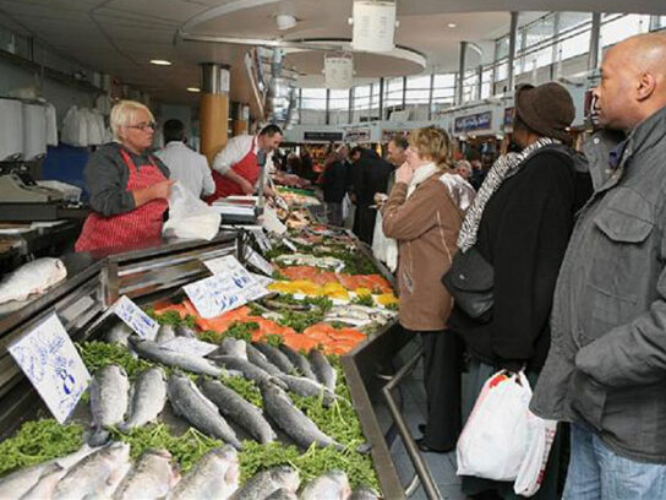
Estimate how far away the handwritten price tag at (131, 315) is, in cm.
281.4
